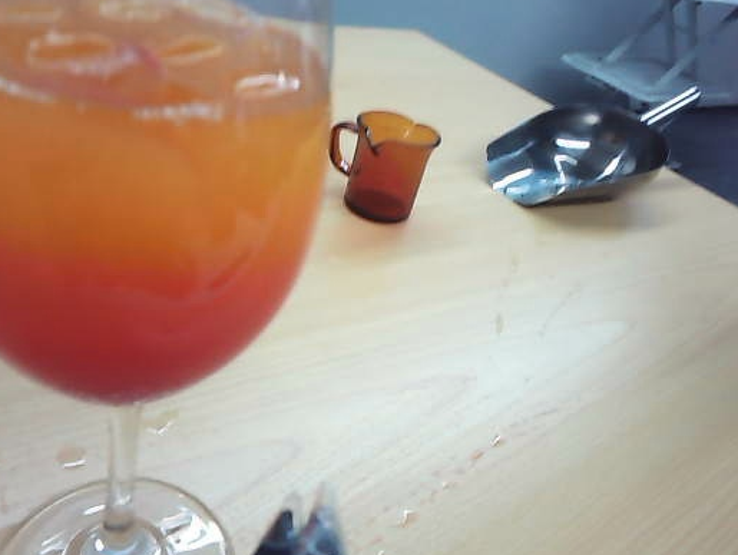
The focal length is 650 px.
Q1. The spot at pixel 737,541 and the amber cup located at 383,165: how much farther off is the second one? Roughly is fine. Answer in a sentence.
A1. Relative to the camera, the amber cup located at 383,165 is deeper than the spot at pixel 737,541 by 14 centimetres.

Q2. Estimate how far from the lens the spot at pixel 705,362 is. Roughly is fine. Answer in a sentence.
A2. Measured from the camera, the spot at pixel 705,362 is 40 centimetres away.

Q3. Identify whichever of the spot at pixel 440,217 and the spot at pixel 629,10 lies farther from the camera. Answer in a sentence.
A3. As for the spot at pixel 440,217 and the spot at pixel 629,10, the farther away is the spot at pixel 629,10.

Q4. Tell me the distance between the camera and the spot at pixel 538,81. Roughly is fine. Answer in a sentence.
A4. The range from the camera to the spot at pixel 538,81 is 304 centimetres.

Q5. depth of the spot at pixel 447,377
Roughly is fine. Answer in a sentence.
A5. The camera is separated from the spot at pixel 447,377 by 33 centimetres.

